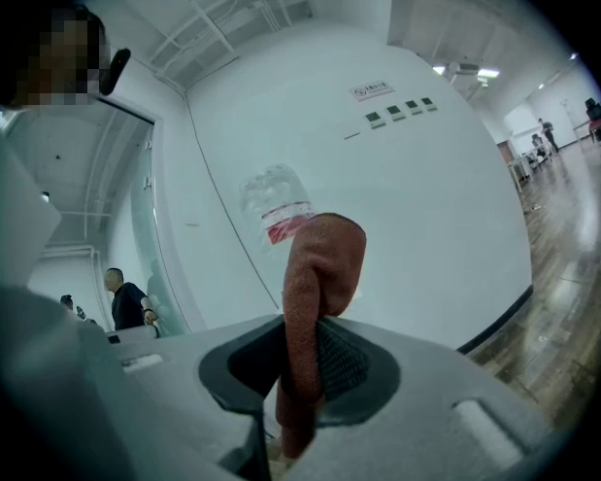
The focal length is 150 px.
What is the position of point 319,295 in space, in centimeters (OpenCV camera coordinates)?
(1.3, 3.8, 9.7)

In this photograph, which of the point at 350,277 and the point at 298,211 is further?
the point at 298,211

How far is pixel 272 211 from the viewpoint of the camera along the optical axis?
1.434 feet

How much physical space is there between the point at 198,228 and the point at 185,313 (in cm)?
49.7

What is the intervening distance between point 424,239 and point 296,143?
772mm

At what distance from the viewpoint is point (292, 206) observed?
442 mm

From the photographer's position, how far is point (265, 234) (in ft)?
1.46

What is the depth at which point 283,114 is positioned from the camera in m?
0.69

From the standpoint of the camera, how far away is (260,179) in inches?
17.22

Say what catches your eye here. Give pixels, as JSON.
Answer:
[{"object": "person", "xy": [127, 299]}]

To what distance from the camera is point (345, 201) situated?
2.060ft

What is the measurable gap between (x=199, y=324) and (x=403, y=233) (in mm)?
1038

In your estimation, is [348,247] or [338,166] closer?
[348,247]

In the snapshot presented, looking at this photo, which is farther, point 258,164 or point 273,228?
point 258,164

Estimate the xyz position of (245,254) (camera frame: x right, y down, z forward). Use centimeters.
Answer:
(-29.6, 7.2, 75.3)

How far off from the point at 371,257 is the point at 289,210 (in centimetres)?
41.6

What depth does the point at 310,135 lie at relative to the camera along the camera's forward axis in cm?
65.8

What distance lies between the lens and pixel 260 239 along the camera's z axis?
0.46m
